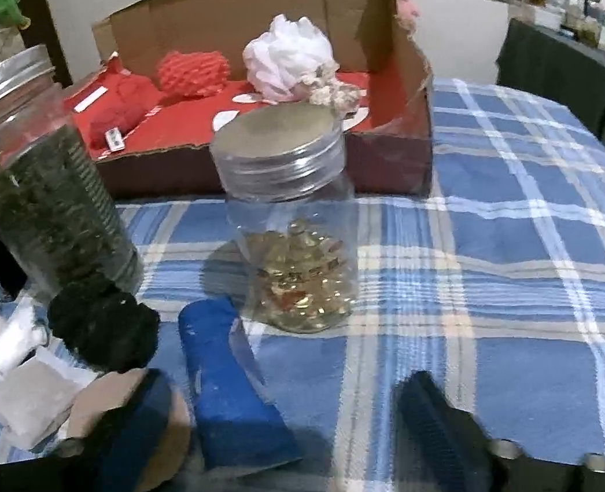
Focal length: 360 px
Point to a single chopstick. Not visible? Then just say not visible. not visible
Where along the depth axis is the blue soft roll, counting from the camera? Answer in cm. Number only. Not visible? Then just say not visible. 11.1
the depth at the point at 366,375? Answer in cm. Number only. 12.1
